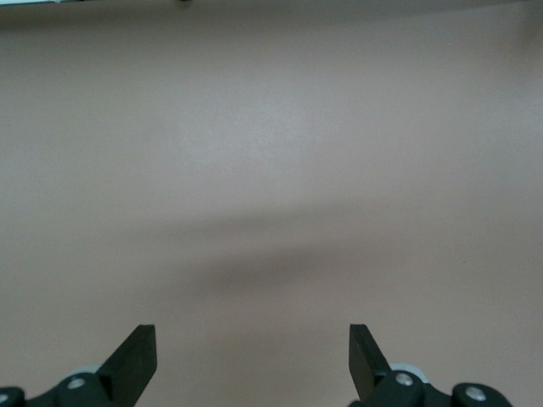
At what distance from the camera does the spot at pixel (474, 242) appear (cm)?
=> Approximately 50.9 centimetres.
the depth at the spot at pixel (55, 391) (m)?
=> 0.100 metres or so.
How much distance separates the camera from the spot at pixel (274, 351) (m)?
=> About 0.517 metres from the camera.
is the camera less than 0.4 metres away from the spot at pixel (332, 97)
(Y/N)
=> N
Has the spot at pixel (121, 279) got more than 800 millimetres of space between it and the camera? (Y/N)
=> N
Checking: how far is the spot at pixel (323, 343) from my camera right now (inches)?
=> 20.4 inches or so.
